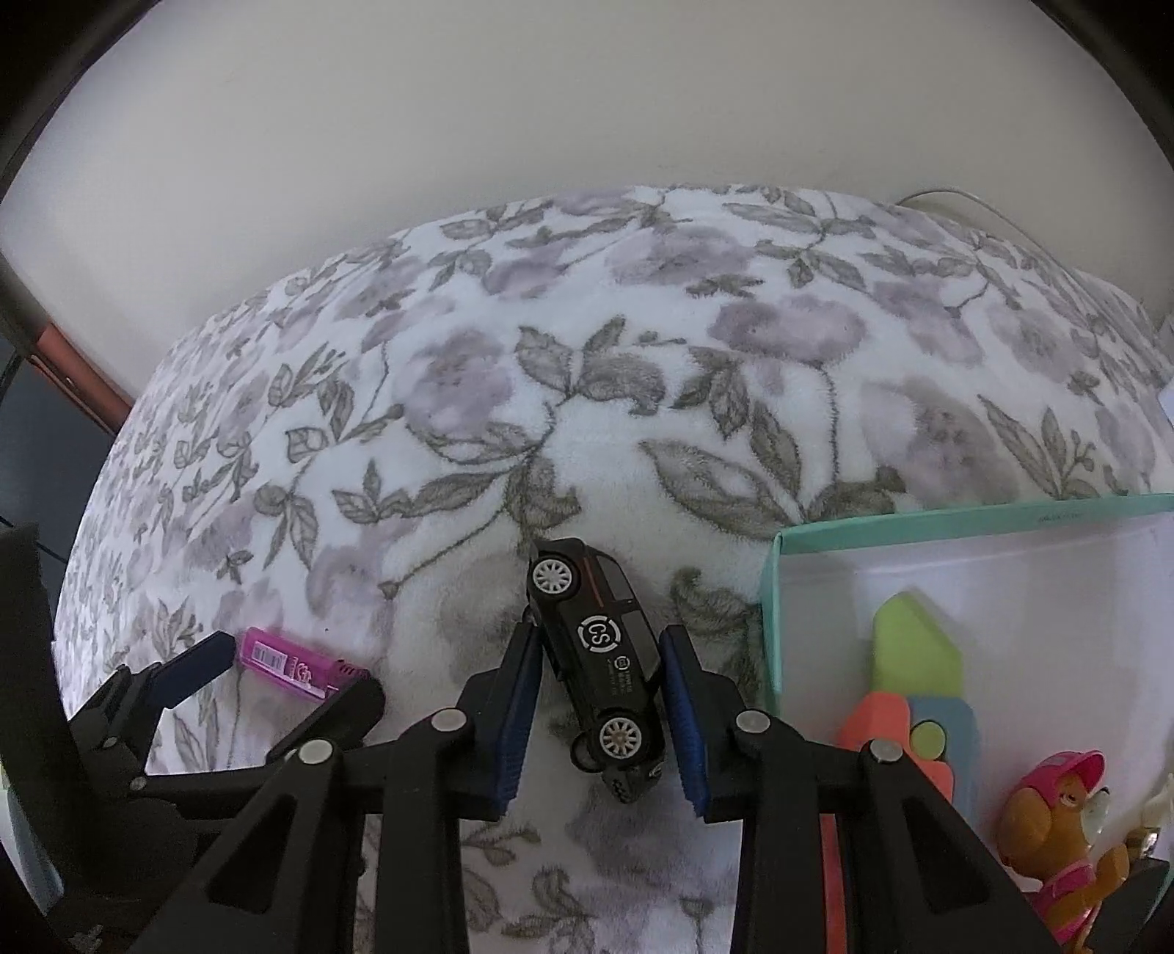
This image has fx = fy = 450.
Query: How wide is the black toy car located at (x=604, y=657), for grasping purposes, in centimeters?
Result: Maybe 2.5 centimeters.
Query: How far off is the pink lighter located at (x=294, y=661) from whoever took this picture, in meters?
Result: That's 0.141 meters.
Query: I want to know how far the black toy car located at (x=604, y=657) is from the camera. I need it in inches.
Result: 4.1 inches from the camera.
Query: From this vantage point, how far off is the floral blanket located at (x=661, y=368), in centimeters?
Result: About 17.0 centimeters.
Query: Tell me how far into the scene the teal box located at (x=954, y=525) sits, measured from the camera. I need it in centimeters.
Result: That's 9.9 centimeters.
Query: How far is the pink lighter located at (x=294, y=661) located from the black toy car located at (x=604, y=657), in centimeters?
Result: approx 12.7 centimeters
